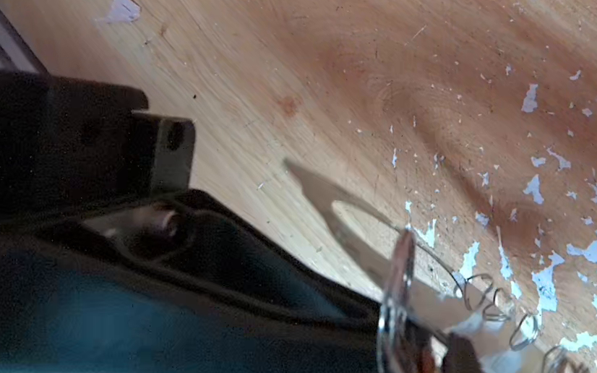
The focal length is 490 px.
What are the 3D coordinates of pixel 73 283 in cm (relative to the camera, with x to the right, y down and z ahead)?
(-3.5, 1.3, 9.8)

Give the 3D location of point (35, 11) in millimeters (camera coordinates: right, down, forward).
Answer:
(-221, -149, 490)

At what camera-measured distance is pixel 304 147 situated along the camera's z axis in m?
0.362

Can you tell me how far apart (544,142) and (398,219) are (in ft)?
0.354

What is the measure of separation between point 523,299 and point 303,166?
171 mm

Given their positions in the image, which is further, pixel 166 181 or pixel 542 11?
pixel 542 11

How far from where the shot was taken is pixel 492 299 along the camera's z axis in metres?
0.295

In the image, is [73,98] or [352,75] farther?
[352,75]

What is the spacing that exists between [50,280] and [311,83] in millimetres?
285

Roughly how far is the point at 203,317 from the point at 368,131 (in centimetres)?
26.0

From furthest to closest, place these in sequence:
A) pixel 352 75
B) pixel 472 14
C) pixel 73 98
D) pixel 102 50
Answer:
1. pixel 102 50
2. pixel 352 75
3. pixel 472 14
4. pixel 73 98

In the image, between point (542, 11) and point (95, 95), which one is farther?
point (542, 11)

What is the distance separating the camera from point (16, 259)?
0.098 m

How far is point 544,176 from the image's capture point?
0.286m

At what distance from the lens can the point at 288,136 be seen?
14.55 inches

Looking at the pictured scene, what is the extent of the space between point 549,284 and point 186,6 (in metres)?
0.342

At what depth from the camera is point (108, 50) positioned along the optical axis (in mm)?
450

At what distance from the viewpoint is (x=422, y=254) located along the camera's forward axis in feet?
1.041

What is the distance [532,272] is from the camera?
28.5 cm

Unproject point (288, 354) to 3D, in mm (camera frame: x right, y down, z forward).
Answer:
(0, 27, 98)

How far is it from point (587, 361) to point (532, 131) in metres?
0.131

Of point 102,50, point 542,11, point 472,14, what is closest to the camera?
point 542,11

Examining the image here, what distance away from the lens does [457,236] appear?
30.8cm
